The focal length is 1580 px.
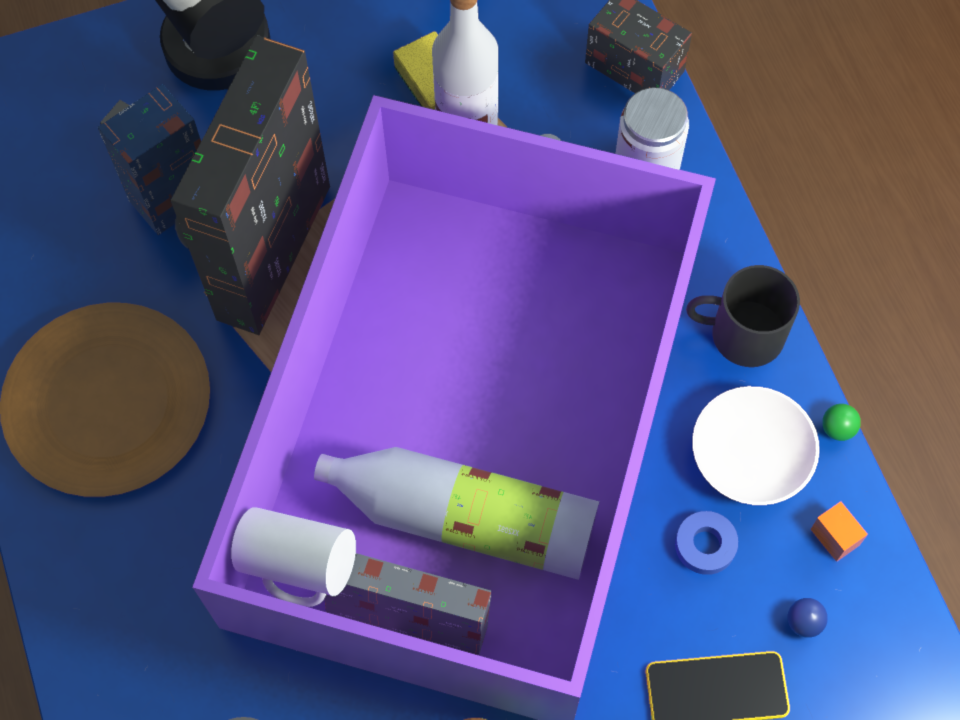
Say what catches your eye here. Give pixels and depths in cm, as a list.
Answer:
- box (152, 153): 178.8 cm

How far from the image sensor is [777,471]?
1800mm

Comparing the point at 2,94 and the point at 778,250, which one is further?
the point at 778,250

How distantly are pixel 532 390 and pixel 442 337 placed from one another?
0.126 m

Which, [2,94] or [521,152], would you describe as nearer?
[521,152]

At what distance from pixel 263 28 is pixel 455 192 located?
334 mm

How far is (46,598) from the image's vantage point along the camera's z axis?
1.750 metres

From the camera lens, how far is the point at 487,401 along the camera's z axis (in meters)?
1.837

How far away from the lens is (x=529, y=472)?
1.802 m

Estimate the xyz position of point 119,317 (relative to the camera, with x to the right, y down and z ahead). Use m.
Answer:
(-0.427, -0.050, 1.872)

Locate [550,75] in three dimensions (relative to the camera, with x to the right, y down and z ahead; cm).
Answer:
(9.0, -36.3, 201.7)

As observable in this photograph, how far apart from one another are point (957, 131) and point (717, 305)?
45.84 inches

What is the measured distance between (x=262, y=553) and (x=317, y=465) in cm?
16.5

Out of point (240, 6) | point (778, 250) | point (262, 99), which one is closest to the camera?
point (262, 99)

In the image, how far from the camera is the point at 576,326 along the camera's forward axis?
187.4 cm

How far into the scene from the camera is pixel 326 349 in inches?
72.81

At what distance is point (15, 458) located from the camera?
1816mm

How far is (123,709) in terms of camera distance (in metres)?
1.701
